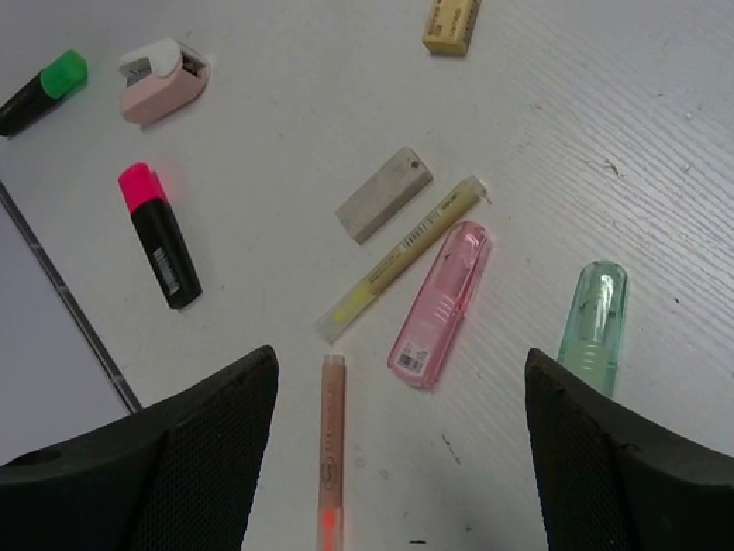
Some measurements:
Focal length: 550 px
### Estimate the straight-line distance from the gripper tips to the pink highlighter located at (424, 341).
122 mm

### Check whether the end effector's approach axis comes within 30 mm of the grey eraser. Reply YES or NO.
NO

### Depth reading at the grey eraser?
289 mm

